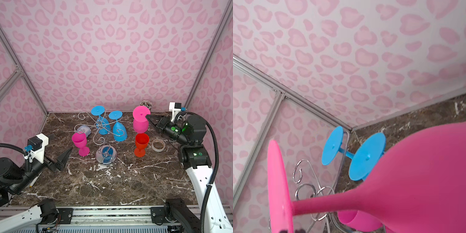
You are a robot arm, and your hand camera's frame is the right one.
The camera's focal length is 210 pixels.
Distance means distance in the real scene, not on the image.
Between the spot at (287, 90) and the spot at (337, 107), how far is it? 9.6 inches.
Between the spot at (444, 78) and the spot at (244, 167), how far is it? 29.6 inches.
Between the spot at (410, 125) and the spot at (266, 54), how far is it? 23.1 inches.
